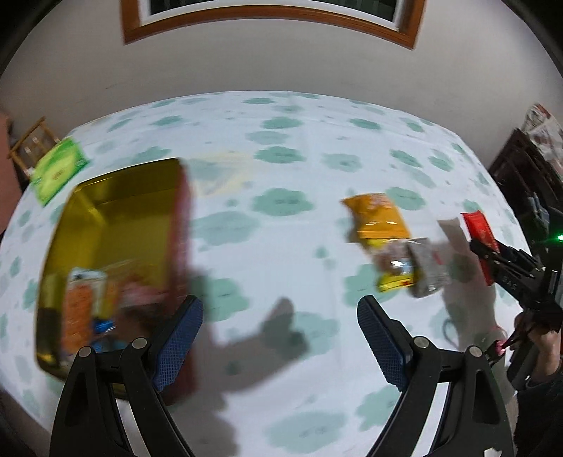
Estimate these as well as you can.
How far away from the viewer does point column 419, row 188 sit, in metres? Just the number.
0.290

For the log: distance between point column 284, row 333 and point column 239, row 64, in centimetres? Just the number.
116.3

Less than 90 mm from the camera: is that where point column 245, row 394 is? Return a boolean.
False

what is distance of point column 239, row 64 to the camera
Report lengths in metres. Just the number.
0.808

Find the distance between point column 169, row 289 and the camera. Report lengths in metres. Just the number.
0.136

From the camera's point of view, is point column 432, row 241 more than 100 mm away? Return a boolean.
True

